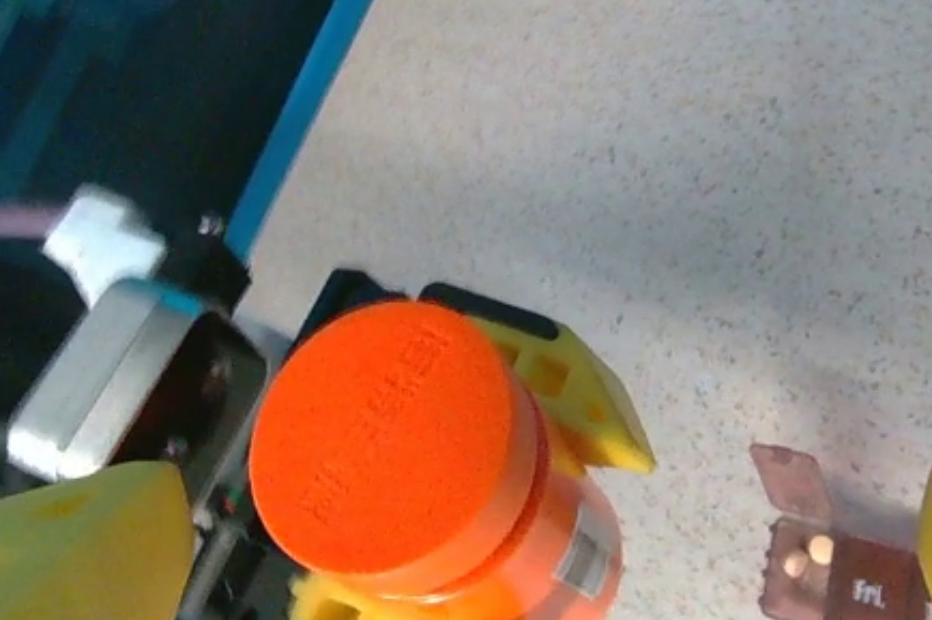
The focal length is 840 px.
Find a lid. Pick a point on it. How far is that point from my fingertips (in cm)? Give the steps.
Where the fingertips would meet: pixel (552, 503), depth ≈ 9.3 cm
Lid: pixel (396, 427), depth ≈ 14.4 cm
Forward = object depth - fingertip depth = 14.4 - 9.3 = 5.1 cm
Right of the fingertips ≈ -2.6 cm
Down from the fingertips ≈ 0.6 cm
Straight-line distance = √(forward² + right² + down²) = √(5.1² + (-2.6)² + 0.6²) = 5.8 cm
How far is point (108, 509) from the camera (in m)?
0.078
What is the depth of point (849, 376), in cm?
36.6
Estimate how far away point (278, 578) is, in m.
0.193
